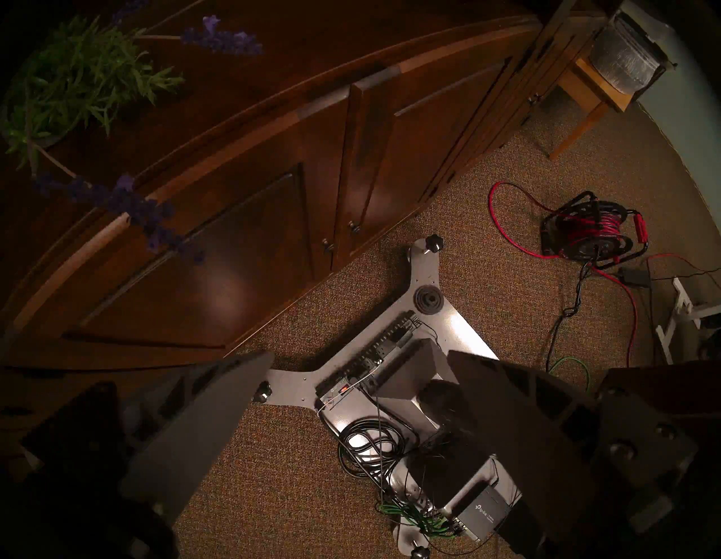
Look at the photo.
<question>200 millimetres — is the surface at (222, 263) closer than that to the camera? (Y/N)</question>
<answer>N</answer>
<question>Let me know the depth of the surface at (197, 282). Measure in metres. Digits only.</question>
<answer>0.322</answer>
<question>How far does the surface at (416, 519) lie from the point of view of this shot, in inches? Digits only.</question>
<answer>26.8</answer>
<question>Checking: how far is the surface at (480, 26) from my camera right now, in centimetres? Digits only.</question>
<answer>27.9</answer>
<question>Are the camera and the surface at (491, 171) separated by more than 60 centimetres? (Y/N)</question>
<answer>Y</answer>
